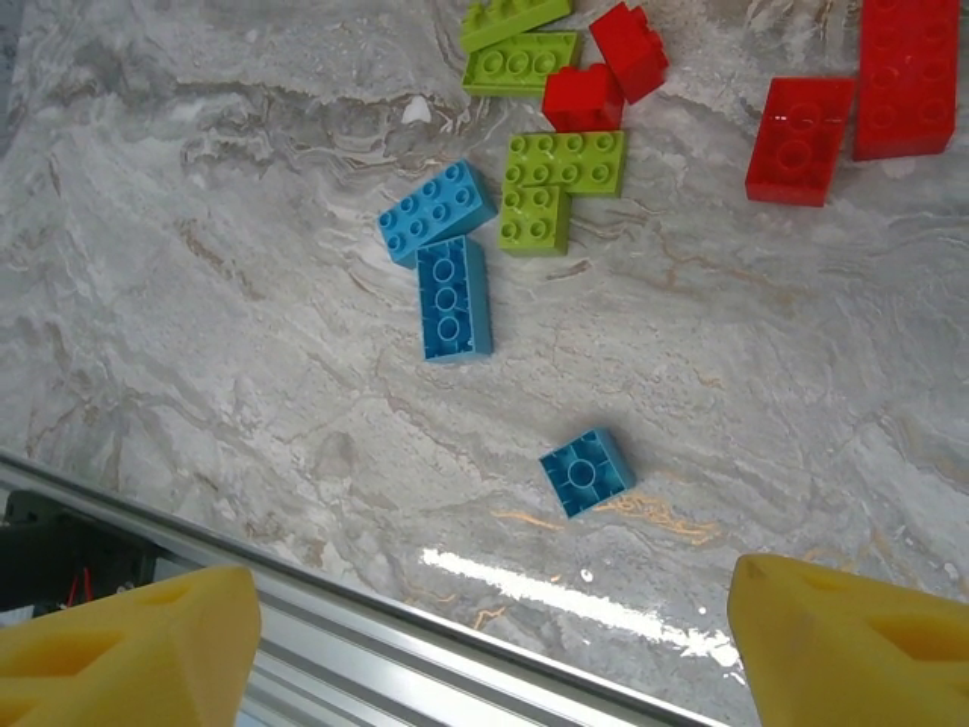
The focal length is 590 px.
**Question:** If the photo were a map with north at the top, would the small blue brick near (451, 205) be south of the lime green lego near (512, 67)?
**Answer:** yes

**Question:** If this photo were turned upside down, which would then appear lower in it: the lime green lego near (512, 67) or the small blue brick near (451, 205)?
**Answer:** the lime green lego

